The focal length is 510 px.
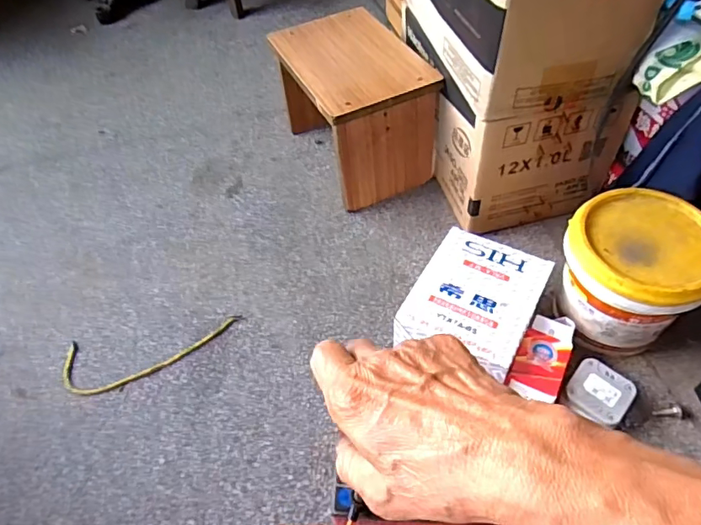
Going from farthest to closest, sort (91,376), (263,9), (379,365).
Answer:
(263,9) → (91,376) → (379,365)

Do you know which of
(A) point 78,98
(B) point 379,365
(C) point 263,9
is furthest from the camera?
(C) point 263,9

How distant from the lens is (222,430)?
678 mm

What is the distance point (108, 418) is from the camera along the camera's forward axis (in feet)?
2.31

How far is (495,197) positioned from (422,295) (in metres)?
0.23

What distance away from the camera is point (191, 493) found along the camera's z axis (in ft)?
2.09

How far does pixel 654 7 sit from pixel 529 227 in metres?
0.37

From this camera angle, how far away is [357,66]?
2.727 ft

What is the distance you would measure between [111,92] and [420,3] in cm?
80.3

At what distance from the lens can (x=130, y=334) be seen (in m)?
0.79

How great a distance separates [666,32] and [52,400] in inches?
37.08

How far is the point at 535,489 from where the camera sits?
188mm

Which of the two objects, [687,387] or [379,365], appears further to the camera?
[687,387]

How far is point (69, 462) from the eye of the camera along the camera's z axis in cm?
66.6

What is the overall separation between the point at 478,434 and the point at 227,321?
0.63 m

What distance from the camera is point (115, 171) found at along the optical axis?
105.7 centimetres

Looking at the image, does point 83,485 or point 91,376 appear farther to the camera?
point 91,376

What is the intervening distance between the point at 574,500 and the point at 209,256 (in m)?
0.78

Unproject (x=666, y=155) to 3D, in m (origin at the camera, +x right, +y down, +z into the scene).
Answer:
(0.407, -0.139, 0.658)

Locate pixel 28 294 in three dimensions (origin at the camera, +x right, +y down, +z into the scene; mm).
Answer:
(-546, 54, 859)

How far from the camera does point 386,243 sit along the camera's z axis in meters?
0.88

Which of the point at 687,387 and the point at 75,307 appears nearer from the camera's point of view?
the point at 687,387

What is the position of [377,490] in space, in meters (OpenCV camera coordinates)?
(0.012, 0.107, 0.237)
